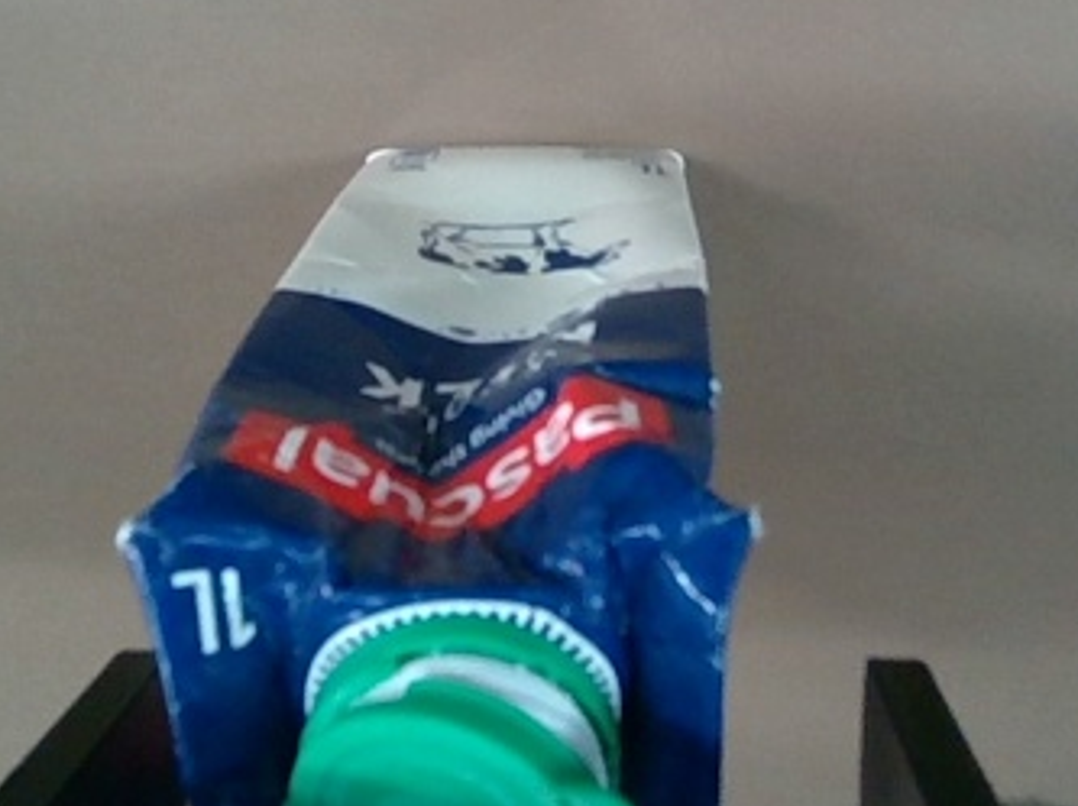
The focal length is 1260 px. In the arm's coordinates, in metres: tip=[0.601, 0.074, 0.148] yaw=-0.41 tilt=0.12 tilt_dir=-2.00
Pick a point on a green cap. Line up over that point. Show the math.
Green cap: pixel (454, 804)
Where the gripper would land: (534, 697)
Offset right in the picture ≈ -0.004 m
Offset up in the picture ≈ 0.020 m (measured in the arm's xy plane; from this camera angle, the point appears below the landing spot)
Picture right, in the arm's axes = (cos(yaw), sin(yaw)) = (cos(-0.41), sin(-0.41)) = (0.917, -0.399)
Picture up, in the arm's axes = (-sin(yaw), cos(yaw)) = (0.399, 0.917)
Move = offset right × picture right + offset up × picture up = -0.004 × (0.917, -0.399) + 0.020 × (0.399, 0.917) = (0.004, 0.020) m
Target = tip + move = (0.601, 0.074) + (0.004, 0.020) = (0.605, 0.094) m
Distance to move = √(0.004² + 0.020²) = 0.02040 m
Lined up before the move (within 0.02 m)? 0.02040 ≥ 0.02, so no
